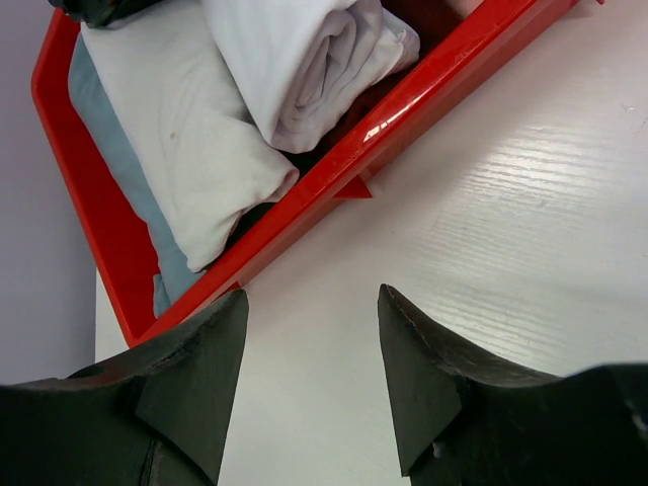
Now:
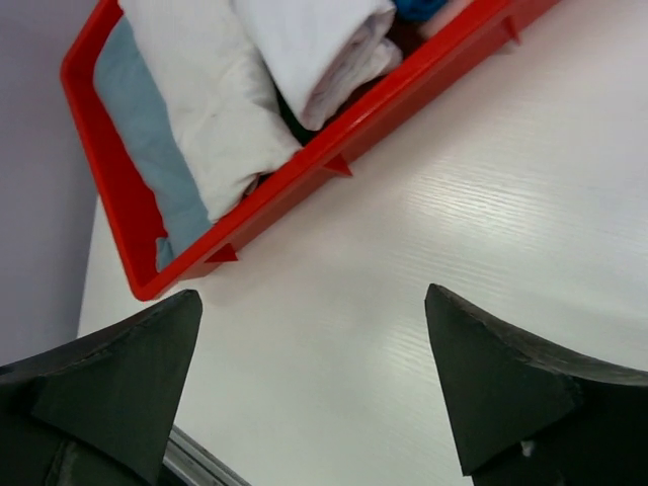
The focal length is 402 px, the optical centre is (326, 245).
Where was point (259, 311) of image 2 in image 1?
[273, 353]
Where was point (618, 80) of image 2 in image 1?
out of view
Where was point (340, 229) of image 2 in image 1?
[358, 260]
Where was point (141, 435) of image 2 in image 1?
on the gripper
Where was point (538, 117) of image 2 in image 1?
[628, 103]
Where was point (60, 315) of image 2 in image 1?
[80, 344]
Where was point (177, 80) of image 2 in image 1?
[136, 97]
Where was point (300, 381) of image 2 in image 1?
[324, 437]
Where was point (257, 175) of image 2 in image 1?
[241, 212]
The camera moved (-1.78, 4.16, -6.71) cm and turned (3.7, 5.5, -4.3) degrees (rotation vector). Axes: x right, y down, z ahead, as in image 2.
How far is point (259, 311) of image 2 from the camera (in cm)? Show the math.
Same point in image 1: (273, 353)
Lens distortion: small
Corrected for the turn = (273, 353) rotated by (-3.7, -5.5, 4.3) degrees = (222, 378)
Parallax in y = 378 − 311 = 67 px
Pixels from centre = 378 − 245 = 133 px
Depth = (focal length × move down − pixels from centre × move ahead) / parallax = (402 × 4.16 − 133 × (-6.71)) / 67 = (1672.32 − (-892.43)) / 67 = 2564.75 / 67 = 38.3 cm
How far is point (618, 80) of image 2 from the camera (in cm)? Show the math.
Same point in image 1: out of view, so can't triangulate
Depth by eye ≈ 23.4 cm
